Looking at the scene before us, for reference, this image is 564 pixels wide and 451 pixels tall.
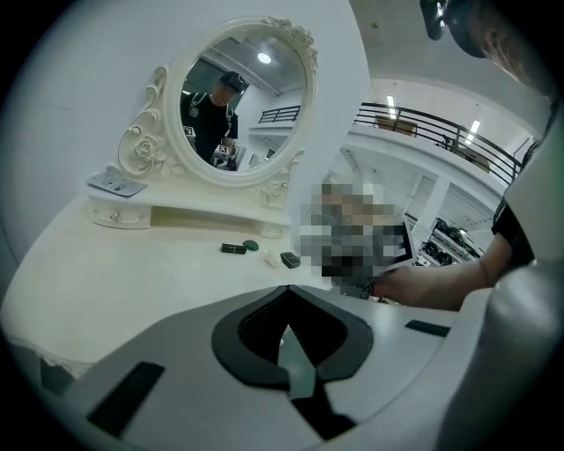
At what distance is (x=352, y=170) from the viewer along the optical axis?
3.611m

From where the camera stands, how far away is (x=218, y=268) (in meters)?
0.301

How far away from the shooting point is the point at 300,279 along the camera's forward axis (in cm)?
40.8

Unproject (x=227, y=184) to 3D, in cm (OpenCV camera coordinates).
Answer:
(-20.1, -14.2, 45.4)

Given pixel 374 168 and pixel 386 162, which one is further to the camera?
pixel 374 168

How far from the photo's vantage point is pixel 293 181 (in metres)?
0.647

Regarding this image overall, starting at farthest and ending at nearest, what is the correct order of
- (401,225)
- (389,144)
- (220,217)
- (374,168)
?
(374,168), (389,144), (220,217), (401,225)

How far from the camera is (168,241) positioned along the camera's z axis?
0.282 metres

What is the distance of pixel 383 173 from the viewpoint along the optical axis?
9.226 feet

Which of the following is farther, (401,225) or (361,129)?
(361,129)

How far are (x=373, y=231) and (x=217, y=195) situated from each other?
0.484m

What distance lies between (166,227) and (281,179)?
48.7 centimetres

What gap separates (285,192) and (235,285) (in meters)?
0.487

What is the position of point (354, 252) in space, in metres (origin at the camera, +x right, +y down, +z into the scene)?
(0.102, 0.041, 0.174)

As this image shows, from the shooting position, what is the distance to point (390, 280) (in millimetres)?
165

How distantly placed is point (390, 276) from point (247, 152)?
253.14 inches

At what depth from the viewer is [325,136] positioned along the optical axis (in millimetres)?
634

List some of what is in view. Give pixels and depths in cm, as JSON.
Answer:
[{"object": "lipstick tube", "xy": [233, 248], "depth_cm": 37.2}]
